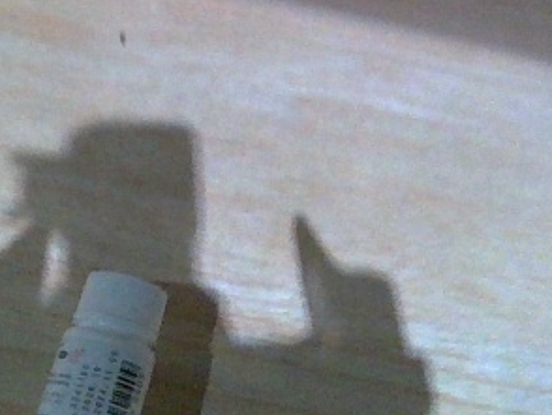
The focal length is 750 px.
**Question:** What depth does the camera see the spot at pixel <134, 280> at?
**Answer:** 23.1 centimetres

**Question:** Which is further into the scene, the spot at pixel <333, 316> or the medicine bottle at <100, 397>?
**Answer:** the spot at pixel <333, 316>

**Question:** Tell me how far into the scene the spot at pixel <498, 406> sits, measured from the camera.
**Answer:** 26.5 centimetres

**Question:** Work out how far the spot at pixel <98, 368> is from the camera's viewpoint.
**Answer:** 21.7 centimetres

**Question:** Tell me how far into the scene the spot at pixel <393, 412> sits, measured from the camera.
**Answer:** 26.0 centimetres

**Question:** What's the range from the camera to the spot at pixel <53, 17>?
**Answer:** 30.2 centimetres

